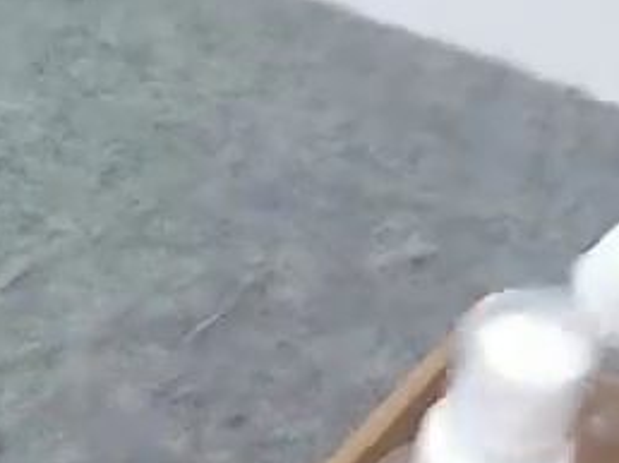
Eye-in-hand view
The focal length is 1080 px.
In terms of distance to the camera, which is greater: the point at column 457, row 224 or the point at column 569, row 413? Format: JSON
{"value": "point at column 457, row 224"}
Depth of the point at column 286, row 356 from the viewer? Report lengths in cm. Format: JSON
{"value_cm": 32.0}
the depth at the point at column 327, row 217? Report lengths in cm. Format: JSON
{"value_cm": 36.2}
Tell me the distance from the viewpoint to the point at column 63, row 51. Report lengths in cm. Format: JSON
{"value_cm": 40.7}
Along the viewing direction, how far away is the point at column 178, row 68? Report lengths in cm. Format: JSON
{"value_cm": 40.7}
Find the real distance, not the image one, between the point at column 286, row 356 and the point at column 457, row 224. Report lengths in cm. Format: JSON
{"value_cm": 8.3}
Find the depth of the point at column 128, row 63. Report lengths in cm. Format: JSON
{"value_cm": 40.5}
